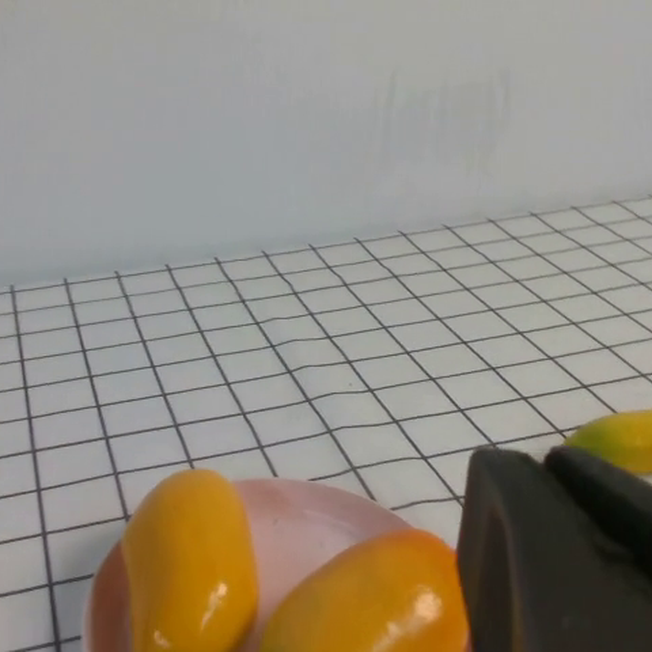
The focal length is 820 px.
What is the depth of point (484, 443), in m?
0.515
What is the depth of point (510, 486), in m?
0.097
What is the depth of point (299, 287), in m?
0.713
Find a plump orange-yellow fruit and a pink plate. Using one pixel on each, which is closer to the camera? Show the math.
Plump orange-yellow fruit: at (186, 542), depth: about 36.9 cm
Pink plate: at (304, 523), depth: about 45.4 cm
Comparison: 36.9 < 45.4
Closer: plump orange-yellow fruit
